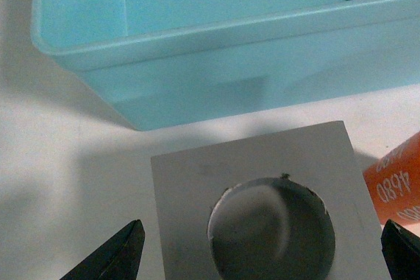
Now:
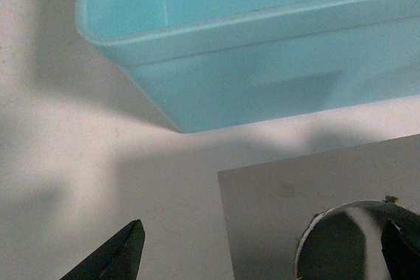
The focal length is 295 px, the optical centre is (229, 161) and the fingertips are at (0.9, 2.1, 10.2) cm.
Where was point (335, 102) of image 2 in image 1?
[272, 103]
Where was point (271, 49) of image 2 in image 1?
[203, 58]
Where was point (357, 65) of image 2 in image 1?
[281, 70]
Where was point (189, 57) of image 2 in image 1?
[132, 63]
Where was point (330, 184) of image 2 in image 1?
[239, 165]
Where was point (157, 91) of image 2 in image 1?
[109, 93]
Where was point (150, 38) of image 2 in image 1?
[94, 50]
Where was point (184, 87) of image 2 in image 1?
[132, 89]
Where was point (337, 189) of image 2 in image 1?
[244, 168]
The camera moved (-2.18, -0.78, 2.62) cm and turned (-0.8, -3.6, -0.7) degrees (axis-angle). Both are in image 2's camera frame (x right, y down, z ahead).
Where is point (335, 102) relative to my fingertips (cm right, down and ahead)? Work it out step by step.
Same point in image 1: (272, 103)
Lens distortion: small
With the camera's turn undone = (272, 103) rotated by (0.8, 3.6, 0.7) degrees = (292, 99)
Disparity in x = 292 − 335 = -43 px
Pixels from centre = 292 − 229 = 63 px
Depth = (focal length × move right − pixels from centre × move ahead) ÷ disparity = (295 × (-2.18) − 63 × 2.62) ÷ (-43) = (-643.1 − 165.06) ÷ (-43) = -808.16 ÷ (-43) = 18.8 cm
Right of the camera = (x − centre x) × depth ÷ focal length = (335 − 229) × 18.8 ÷ 295 = 6.8 cm
Down from the camera = (y − centre y) × depth ÷ focal length = (102 − 161) × 18.8 ÷ 295 = -3.8 cm
Offset = (right, down, depth) − fingertips = (6.8, -3.8, 18.8) − (0.9, 2.1, 10.2) = (5.9, -5.9, 8.6) cm
If I closed now, would that point be between the fingertips? no
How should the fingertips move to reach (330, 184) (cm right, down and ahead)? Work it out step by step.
Same point in image 1: (239, 165)
Lens distortion: small
With the camera's turn undone = (239, 165) rotated by (0.8, 3.6, 0.7) degrees = (258, 161)
Disparity in x = 258 − 330 = -72 px
Pixels from centre = 258 − 229 = 29 px
Depth = (focal length × move right − pixels from centre × move ahead) ÷ disparity = (295 × (-2.18) − 29 × 2.62) ÷ (-72) = (-643.1 − 75.98) ÷ (-72) = -719.08 ÷ (-72) = 10.0 cm
Right of the camera = (x − centre x) × depth ÷ focal length = (330 − 229) × 10.0 ÷ 295 = 3.4 cm
Down from the camera = (y − centre y) × depth ÷ focal length = (184 − 161) × 10.0 ÷ 295 = 0.8 cm
Offset = (right, down, depth) − fingertips = (3.4, 0.8, 10.0) − (0.9, 2.1, 10.2) = (2.5, -1.3, -0.2) cm
If I closed now, would that point be between the fingertips? maybe
